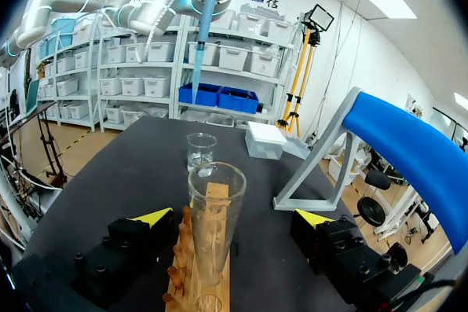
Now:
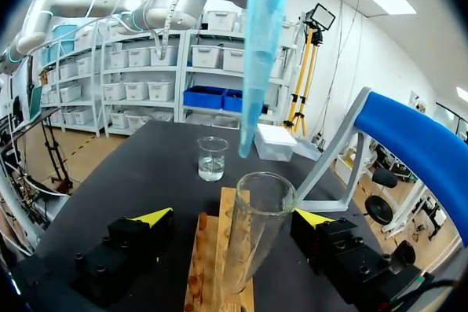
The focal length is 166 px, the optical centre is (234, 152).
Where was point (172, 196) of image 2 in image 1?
[161, 191]
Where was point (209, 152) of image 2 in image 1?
[198, 148]
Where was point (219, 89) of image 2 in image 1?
[214, 86]
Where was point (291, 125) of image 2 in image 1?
[285, 124]
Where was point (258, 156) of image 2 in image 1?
[248, 154]
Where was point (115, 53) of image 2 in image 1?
[112, 47]
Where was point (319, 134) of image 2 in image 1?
[313, 134]
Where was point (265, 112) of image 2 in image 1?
[259, 111]
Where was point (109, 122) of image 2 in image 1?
[104, 117]
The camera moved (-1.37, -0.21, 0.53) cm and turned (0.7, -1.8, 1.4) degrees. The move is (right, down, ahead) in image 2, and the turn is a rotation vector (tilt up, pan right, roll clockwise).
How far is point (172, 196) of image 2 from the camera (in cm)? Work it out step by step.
In image 1: (161, 191)
Lens distortion: too large to triangulate
Depth by eye ≈ 30.6 cm
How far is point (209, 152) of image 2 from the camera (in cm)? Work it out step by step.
In image 1: (198, 148)
Lens distortion: small
Corrected for the turn = (198, 148) rotated by (-0.7, 1.8, -1.4) degrees = (203, 151)
Shift in x = 203 - 209 = -6 px, too small to triangulate
Depth by eye ≈ 32.6 cm
